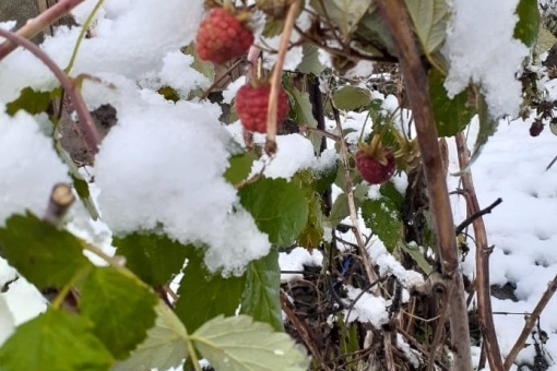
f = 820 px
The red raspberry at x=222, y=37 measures 2 cm across.
